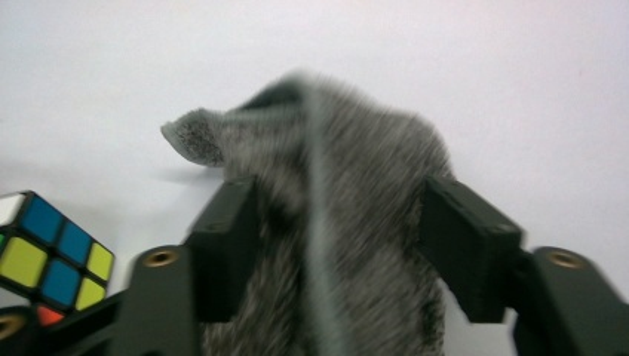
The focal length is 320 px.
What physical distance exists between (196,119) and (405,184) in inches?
4.31

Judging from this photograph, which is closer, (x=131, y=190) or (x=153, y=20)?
(x=131, y=190)

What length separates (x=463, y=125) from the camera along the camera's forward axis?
0.19m

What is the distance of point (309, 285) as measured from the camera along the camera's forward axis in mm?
101

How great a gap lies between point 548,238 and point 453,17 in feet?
0.66

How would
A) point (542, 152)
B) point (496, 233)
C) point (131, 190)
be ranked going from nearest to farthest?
point (496, 233), point (542, 152), point (131, 190)

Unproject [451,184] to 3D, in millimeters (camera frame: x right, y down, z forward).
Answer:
(40, 2, 93)

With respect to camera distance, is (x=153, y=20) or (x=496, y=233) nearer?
(x=496, y=233)

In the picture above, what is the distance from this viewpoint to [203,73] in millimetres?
260

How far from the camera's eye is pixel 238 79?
24.9 centimetres

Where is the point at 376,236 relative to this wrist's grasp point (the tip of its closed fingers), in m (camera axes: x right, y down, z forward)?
(0.013, 0.014, 0.002)

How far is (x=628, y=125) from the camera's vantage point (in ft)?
0.57

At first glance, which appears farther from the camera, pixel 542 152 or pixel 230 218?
pixel 542 152

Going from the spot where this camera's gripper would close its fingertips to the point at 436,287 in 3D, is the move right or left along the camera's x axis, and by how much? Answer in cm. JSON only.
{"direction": "right", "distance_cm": 3.4}

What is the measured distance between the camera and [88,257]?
14.6 centimetres

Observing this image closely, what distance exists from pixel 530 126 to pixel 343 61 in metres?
0.13

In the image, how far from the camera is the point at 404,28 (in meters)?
0.26

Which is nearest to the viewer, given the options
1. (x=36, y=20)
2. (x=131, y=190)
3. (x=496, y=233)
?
(x=496, y=233)

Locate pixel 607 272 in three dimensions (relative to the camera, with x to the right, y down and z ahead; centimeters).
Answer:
(11.9, 3.8, 13.0)

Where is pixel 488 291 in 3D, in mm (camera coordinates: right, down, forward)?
(39, 25, 72)

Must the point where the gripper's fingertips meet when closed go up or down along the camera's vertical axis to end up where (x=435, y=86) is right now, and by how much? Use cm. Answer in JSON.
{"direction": "up", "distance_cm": 6.7}

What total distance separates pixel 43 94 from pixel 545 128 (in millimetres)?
376

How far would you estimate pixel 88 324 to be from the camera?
0.06 m

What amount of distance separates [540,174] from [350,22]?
0.645 feet

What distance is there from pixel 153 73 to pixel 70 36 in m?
0.15

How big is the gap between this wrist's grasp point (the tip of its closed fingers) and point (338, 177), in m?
0.01

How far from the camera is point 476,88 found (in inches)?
8.19
